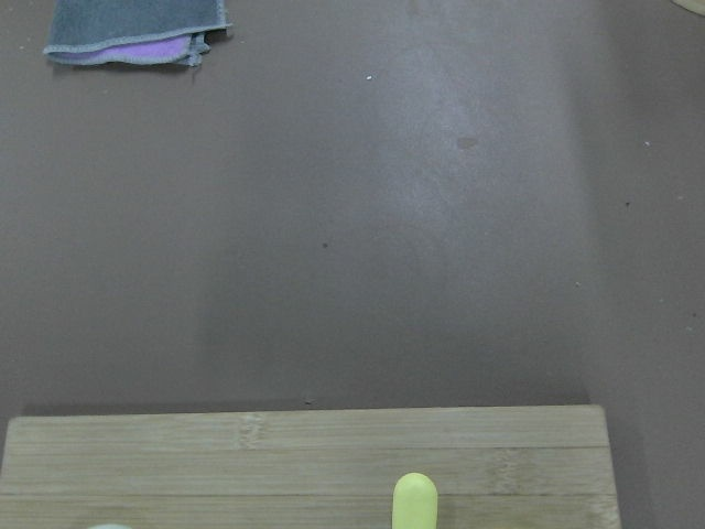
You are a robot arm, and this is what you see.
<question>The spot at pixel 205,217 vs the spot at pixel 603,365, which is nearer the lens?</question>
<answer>spot at pixel 603,365</answer>
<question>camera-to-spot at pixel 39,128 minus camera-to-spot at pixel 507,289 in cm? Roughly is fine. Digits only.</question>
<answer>6</answer>
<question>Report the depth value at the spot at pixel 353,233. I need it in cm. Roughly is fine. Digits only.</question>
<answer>32</answer>
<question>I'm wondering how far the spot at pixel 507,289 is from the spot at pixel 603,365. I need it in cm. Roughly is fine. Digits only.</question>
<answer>7</answer>
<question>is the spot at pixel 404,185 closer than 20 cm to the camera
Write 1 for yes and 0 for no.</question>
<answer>0</answer>
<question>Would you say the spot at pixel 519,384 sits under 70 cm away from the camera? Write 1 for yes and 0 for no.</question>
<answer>1</answer>
